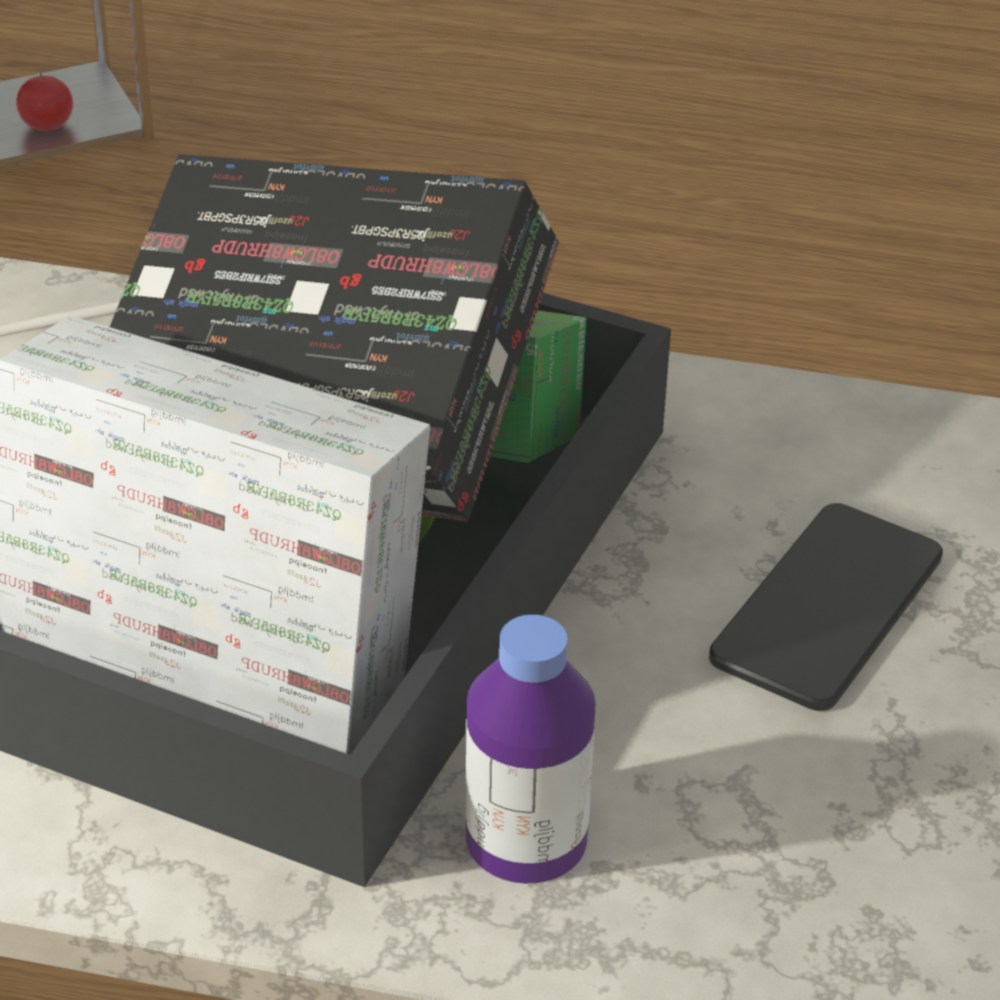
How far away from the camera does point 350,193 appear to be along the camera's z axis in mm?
1226

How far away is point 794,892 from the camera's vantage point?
3.638 ft

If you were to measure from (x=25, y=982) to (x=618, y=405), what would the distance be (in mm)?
902

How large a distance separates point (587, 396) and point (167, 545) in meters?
0.33

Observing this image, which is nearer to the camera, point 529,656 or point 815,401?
point 529,656

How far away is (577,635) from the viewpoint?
1240 millimetres

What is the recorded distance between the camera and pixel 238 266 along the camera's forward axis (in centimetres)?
122.8

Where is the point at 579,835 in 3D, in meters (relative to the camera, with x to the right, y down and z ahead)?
(0.037, 0.158, 1.107)

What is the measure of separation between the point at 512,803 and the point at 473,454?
0.19 metres

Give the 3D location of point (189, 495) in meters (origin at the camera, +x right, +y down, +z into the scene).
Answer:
(-0.146, -0.002, 1.103)

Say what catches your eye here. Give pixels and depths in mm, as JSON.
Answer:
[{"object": "bottle", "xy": [529, 756], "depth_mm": 1054}]

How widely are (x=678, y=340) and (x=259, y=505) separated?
154.6 centimetres

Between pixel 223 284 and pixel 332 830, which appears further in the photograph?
pixel 223 284

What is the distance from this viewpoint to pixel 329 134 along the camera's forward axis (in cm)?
290.6

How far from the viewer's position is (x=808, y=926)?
1.09 metres

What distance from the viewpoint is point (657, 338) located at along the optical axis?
51.77 inches

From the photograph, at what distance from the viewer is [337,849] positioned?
3.602 ft

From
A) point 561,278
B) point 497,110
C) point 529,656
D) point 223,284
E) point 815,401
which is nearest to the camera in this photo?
point 529,656
